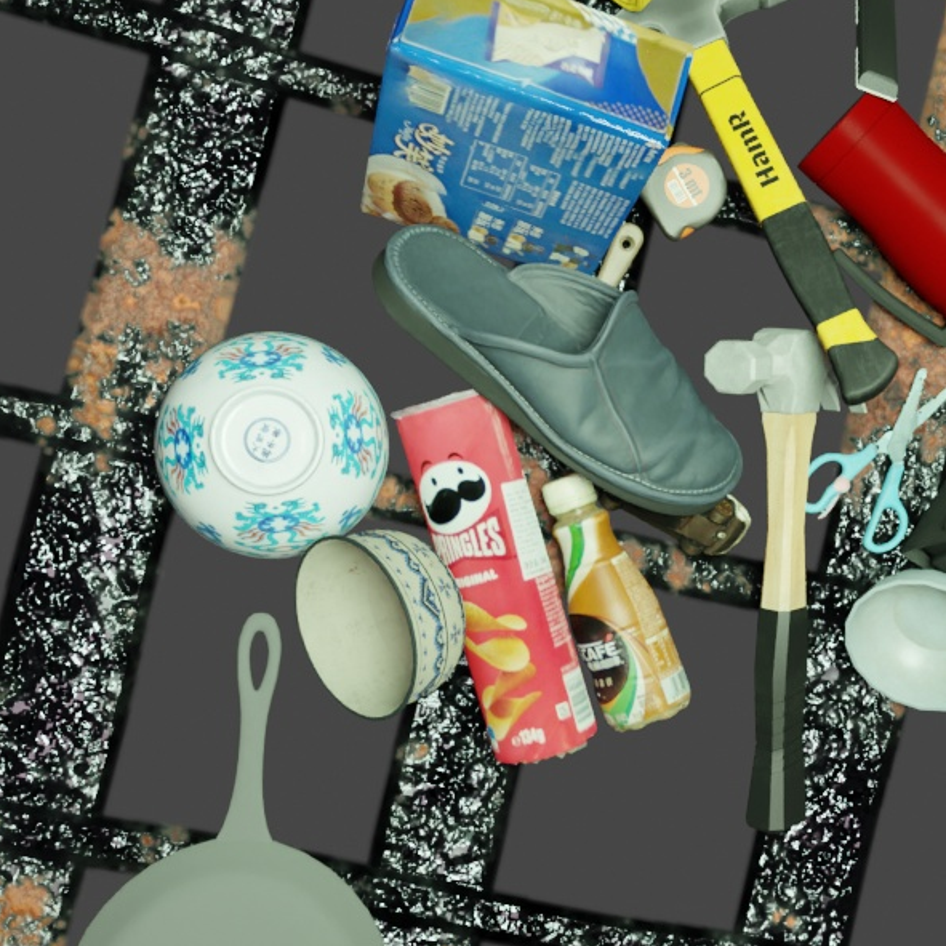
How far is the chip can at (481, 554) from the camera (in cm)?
92.7
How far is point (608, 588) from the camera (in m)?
0.917
